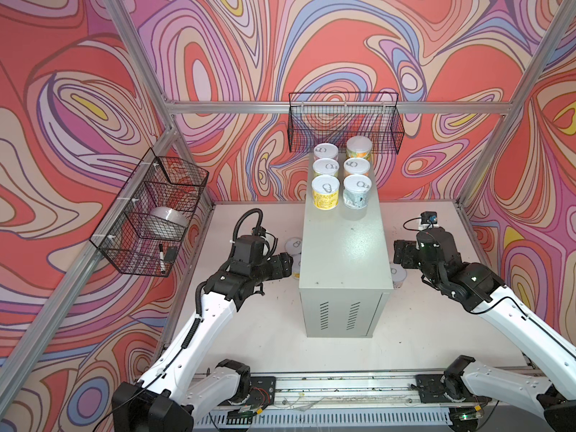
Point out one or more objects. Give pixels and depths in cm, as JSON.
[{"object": "green labelled can", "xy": [324, 166], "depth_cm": 76.0}, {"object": "pink labelled can", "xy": [323, 150], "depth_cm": 80.7}, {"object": "orange green lidded can", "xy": [360, 146], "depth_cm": 78.3}, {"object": "orange red labelled can", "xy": [353, 165], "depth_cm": 76.1}, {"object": "grey metal cabinet counter", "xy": [345, 279], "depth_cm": 58.9}, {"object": "white tape roll", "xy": [170, 220], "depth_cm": 73.0}]
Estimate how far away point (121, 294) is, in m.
0.73
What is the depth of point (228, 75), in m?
0.86
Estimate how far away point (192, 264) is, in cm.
107.1
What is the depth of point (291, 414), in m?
0.71
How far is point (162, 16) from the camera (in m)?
0.73
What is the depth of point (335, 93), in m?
0.91
